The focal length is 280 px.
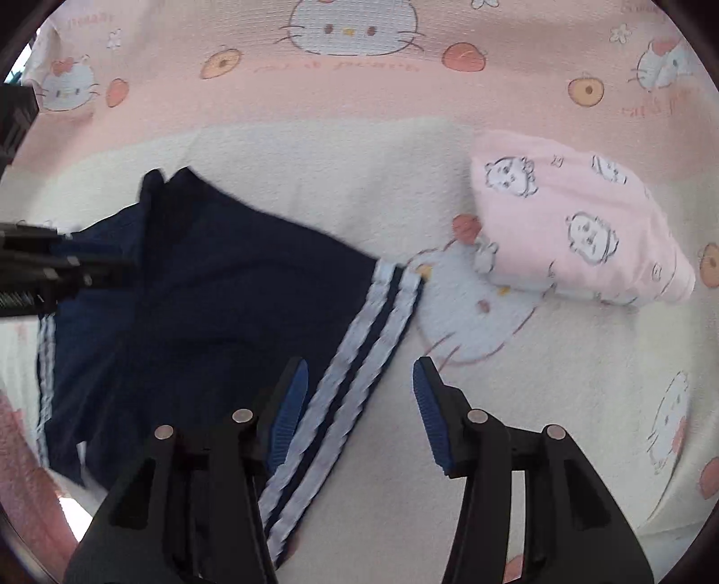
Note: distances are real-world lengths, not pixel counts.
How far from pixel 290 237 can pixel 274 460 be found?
139 millimetres

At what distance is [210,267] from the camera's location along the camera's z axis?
165mm

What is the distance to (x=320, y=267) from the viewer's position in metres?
0.168

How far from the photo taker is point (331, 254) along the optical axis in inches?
6.71

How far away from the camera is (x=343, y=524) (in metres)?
0.127

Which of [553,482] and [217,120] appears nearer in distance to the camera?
[553,482]

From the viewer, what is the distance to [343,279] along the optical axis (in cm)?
16.6

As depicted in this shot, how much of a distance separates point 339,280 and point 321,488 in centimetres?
12.7

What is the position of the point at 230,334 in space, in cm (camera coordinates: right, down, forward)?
(-7.9, 2.1, 15.4)

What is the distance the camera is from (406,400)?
0.151 meters

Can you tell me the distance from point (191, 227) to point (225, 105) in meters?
0.170

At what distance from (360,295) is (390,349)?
0.036 meters

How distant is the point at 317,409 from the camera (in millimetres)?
146

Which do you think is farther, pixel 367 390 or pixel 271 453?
pixel 367 390

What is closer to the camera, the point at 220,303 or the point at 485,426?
the point at 485,426

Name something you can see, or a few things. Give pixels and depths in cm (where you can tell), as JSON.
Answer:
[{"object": "navy shorts", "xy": [216, 306], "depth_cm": 15.9}, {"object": "cartoon-print blanket", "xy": [360, 180]}, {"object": "white-striped hem", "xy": [360, 342], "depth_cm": 15.7}, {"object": "folded pink garment", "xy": [580, 225]}]

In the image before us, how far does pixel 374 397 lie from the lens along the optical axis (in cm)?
15.2

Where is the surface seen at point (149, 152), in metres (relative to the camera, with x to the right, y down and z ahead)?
(-0.238, -0.167, 0.210)
